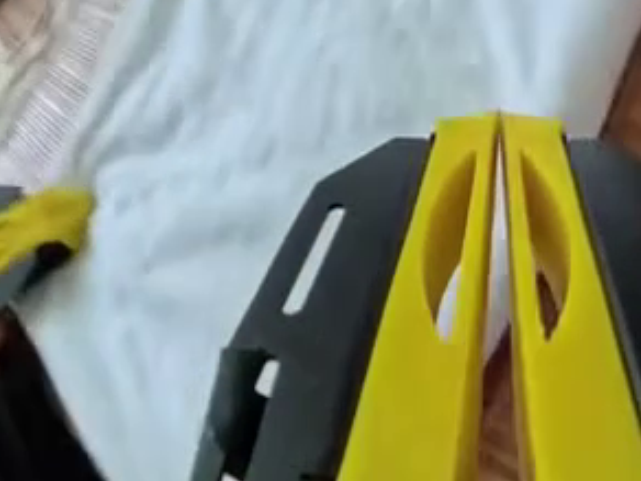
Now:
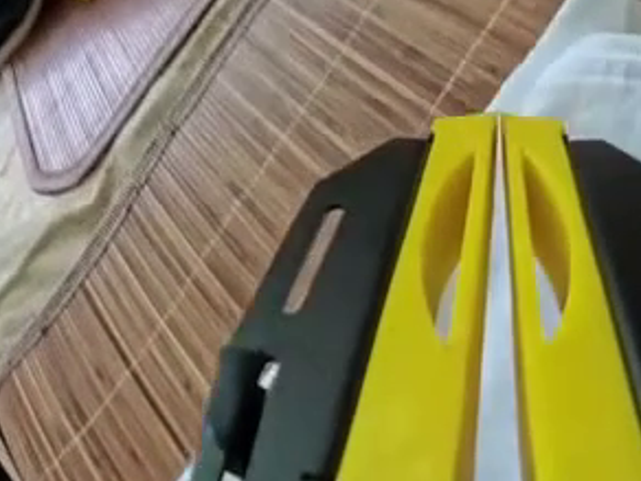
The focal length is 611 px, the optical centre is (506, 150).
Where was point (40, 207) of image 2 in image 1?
[10, 71]
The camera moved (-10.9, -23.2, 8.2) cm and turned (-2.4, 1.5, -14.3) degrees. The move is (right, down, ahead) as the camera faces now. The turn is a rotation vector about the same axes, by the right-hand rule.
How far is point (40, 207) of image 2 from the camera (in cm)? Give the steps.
Same point in image 1: (10, 71)
Lens distortion: too large to triangulate
Depth ≈ 33.7 cm
